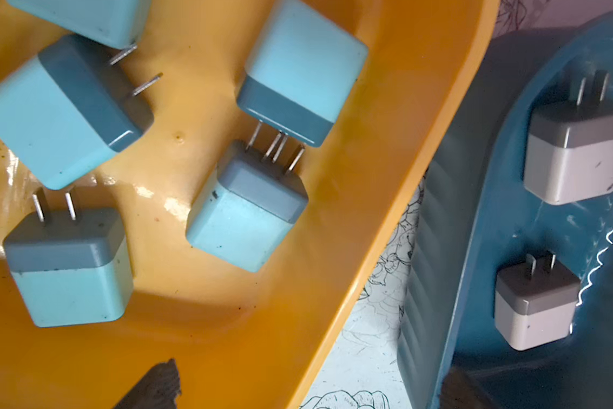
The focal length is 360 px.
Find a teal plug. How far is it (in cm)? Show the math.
Position in the image: (65, 248)
Edges: (61, 210), (75, 324)
Apparent size = √((75 − 61)² + (324 − 210)²) = 115 px
Physical size ≈ 5.0 cm
Distance from the camera = focal length × physical size / apparent size = 360 × 5.0 / 115 = 15.7 cm
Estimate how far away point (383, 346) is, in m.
0.253
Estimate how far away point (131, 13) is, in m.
0.129
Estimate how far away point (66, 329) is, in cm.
18.5
